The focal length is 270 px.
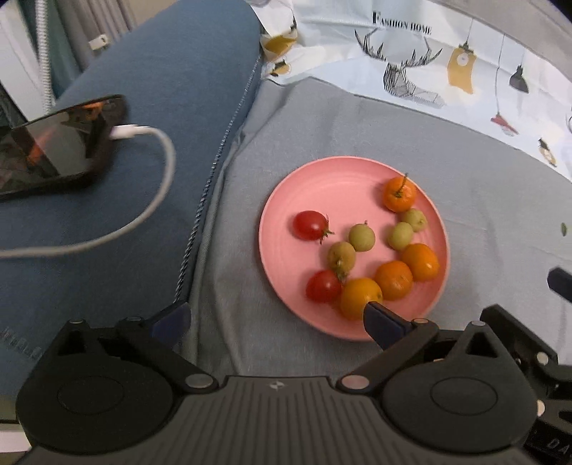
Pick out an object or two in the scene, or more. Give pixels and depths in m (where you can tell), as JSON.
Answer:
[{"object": "white printed sheet", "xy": [429, 61], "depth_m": 0.388}, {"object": "white charging cable", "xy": [157, 200]}, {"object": "pink plate", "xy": [286, 186], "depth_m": 0.278}, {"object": "dark phone", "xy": [54, 147]}, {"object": "blue cushion", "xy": [150, 107], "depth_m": 0.179}]

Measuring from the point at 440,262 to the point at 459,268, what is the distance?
0.045 meters

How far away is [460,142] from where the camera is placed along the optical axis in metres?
0.339

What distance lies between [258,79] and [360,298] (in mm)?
378

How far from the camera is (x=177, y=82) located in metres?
0.204

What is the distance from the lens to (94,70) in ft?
0.626

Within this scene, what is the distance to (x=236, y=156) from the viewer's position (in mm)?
299

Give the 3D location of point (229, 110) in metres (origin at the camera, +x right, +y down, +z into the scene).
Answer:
(-0.062, -0.158, 0.297)

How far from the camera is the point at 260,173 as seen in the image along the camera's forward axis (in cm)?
29.0

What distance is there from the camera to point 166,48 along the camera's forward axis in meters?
0.213

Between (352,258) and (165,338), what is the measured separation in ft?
0.591

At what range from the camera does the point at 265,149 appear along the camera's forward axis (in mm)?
308

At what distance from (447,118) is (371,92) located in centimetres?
14.4

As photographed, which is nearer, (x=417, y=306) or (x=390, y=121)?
(x=417, y=306)

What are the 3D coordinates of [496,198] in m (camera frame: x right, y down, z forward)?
(0.322, -0.060, 0.294)

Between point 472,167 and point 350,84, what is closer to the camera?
point 472,167

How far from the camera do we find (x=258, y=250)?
25.4 centimetres

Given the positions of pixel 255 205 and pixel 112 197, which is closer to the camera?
pixel 112 197
